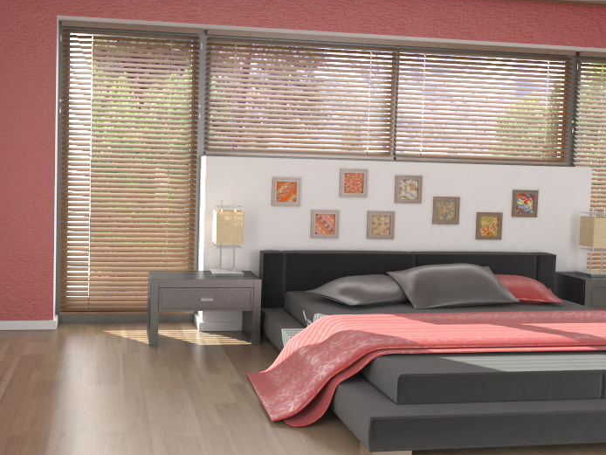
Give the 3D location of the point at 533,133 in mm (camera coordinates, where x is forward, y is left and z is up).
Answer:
(6164, -1789, 737)

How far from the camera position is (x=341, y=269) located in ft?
17.5

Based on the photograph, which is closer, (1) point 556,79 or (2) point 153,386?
(2) point 153,386

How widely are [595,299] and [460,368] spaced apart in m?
2.56

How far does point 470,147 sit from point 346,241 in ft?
4.22

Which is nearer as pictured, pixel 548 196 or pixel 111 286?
pixel 111 286

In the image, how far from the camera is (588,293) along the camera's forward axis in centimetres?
550

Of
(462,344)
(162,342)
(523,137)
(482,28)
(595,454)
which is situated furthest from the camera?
(523,137)

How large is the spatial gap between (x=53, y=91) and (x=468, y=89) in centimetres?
308

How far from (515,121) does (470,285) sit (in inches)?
68.7

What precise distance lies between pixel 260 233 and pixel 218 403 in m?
1.84

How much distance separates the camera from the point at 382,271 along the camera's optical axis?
5.39 metres

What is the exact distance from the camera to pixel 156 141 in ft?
17.7

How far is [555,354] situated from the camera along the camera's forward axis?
3.69m

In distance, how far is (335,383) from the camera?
3.46 m

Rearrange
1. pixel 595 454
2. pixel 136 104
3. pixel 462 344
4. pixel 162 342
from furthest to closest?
pixel 136 104 → pixel 162 342 → pixel 462 344 → pixel 595 454

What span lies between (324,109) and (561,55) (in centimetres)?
196

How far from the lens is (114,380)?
4019 mm

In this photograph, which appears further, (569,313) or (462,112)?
(462,112)

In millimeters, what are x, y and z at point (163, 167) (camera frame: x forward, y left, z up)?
(5422, 986, 426)

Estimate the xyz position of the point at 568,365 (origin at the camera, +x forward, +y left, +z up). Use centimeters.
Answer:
(348, -116, -60)

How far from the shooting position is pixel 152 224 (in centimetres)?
545

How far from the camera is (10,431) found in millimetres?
3192
